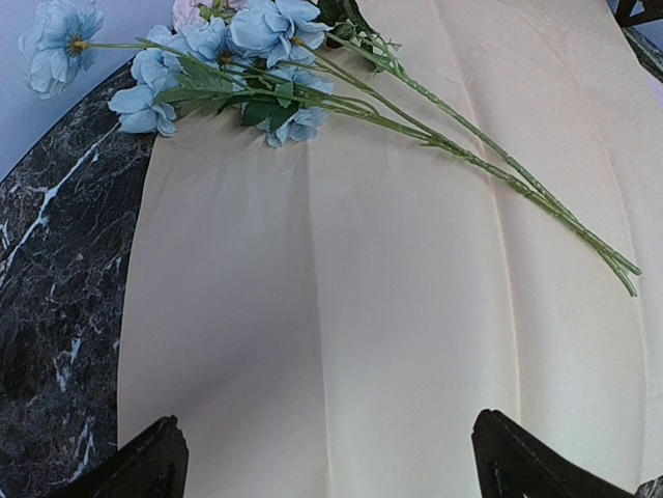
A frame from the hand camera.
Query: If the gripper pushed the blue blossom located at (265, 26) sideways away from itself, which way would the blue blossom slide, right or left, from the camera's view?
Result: left
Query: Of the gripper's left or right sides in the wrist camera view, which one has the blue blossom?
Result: left
